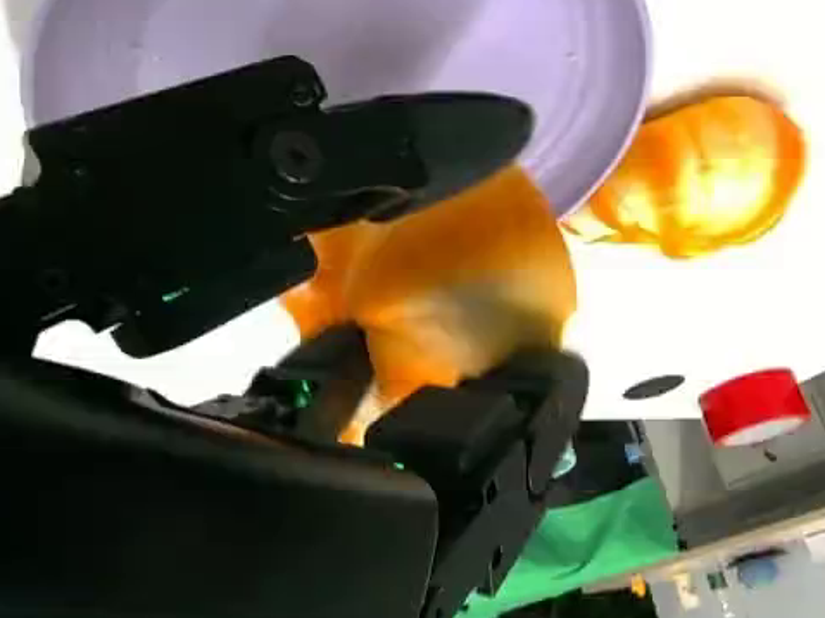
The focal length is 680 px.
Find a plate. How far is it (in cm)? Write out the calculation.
Pixel: (349, 12)
Opposite edges: (23, 62), (649, 62)
Size in the image = 649 - 23 = 626 px
True size ≈ 18.2 cm
Distance from the camera = focal length × true size / size in the image = 680 × 18.2 / 626 = 19.8 cm
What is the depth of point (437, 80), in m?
0.24
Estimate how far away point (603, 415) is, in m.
0.68
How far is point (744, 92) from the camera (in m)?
0.28
